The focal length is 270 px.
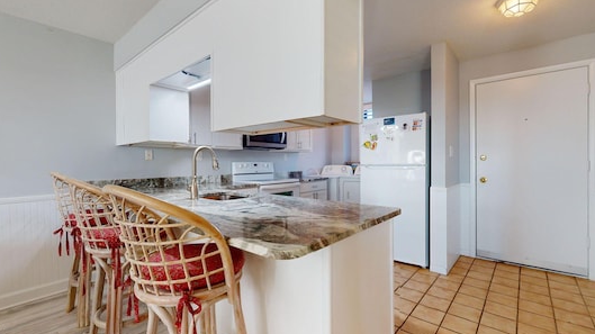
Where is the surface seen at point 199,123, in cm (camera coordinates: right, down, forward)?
(-95, -43, 264)

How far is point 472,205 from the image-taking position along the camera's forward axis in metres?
3.09

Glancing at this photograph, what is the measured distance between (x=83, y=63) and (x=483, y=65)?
4133 mm

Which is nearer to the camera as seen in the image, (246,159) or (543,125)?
(543,125)

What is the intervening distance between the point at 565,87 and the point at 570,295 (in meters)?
1.93

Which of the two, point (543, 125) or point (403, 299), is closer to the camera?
point (403, 299)

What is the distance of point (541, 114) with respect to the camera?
271 cm

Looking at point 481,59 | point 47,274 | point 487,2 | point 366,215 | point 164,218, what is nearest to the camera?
point 164,218

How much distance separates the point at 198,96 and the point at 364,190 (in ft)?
6.82

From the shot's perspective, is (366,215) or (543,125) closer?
(366,215)

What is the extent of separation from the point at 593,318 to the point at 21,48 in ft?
15.9

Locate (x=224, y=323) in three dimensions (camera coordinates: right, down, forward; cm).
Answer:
(-36, 77, 134)

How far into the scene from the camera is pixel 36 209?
7.63ft

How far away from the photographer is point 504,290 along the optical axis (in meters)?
2.29

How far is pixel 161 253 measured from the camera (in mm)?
871

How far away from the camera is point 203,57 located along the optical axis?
1.68m

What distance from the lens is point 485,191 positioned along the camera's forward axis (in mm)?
3024

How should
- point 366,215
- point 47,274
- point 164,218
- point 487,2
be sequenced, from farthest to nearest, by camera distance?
point 47,274, point 487,2, point 366,215, point 164,218

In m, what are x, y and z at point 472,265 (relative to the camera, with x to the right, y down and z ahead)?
(1.89, 1.07, 2.86)

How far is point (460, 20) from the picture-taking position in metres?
2.25

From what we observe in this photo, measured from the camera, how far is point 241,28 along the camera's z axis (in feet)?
4.71

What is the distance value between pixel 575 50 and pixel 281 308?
11.6 ft

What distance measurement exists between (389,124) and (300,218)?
2.19 m
